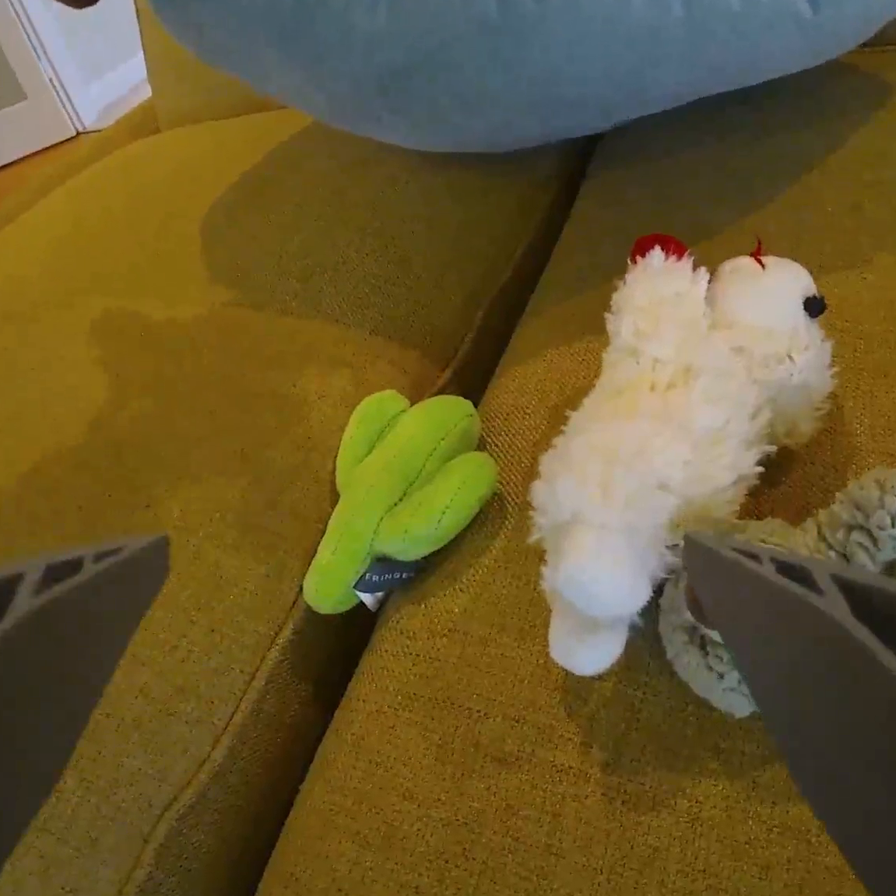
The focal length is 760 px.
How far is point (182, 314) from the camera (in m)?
0.45
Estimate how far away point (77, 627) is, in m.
0.09
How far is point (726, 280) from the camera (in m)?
0.27
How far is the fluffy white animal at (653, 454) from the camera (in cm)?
22.8
